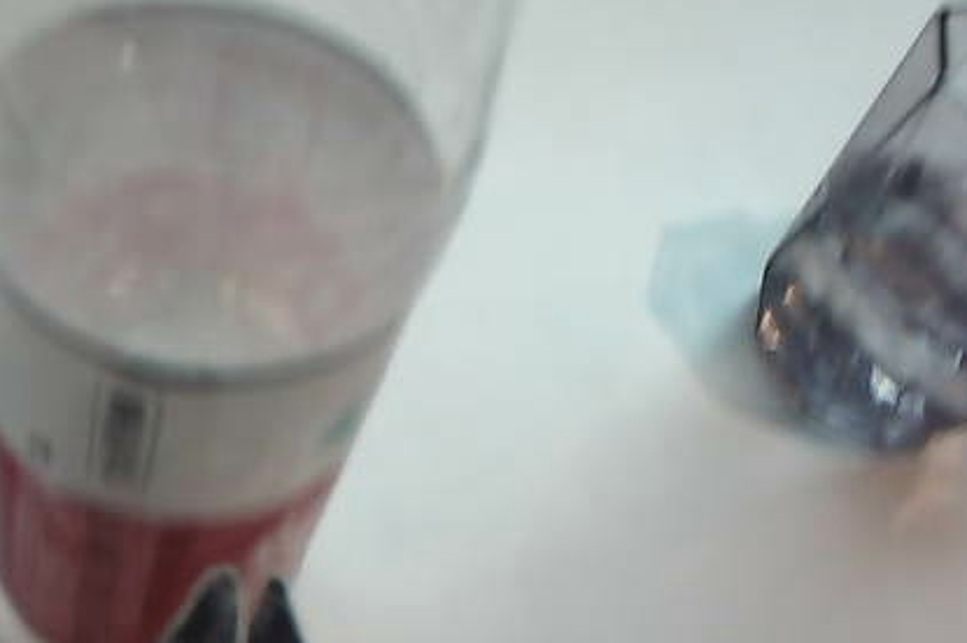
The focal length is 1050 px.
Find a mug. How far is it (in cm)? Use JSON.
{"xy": [935, 241], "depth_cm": 25.5}
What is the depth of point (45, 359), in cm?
12.6
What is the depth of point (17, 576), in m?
0.176
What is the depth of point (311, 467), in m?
0.148
